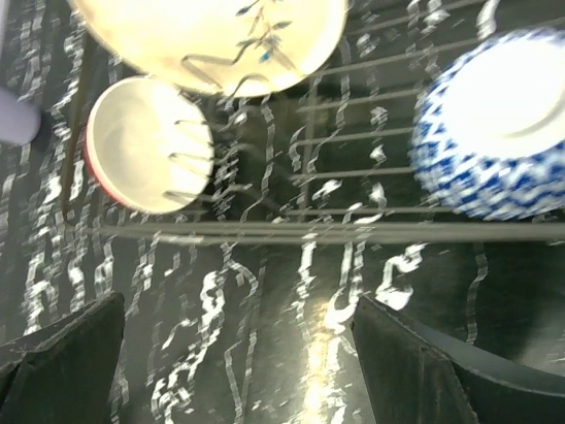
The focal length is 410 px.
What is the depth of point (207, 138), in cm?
38.1
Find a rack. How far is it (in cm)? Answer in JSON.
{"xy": [268, 219], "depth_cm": 37.5}
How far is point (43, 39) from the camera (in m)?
0.632
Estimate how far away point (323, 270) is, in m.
0.341
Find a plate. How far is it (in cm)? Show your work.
Location: (201, 45)
Endpoints: (106, 48), (334, 48)
Span in the image = 334 - 106 = 228 px
Real span ~ 19.9 cm
Depth = focal length * real span / span in the image = 410 * 19.9 / 228 = 35.8 cm
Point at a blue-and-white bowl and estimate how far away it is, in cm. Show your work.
Location: (488, 139)
Endpoints: (487, 40), (487, 219)
Span in the image = 219 - 40 = 179 px
Real span ~ 10.5 cm
Depth = focal length * real span / span in the image = 410 * 10.5 / 179 = 24.1 cm
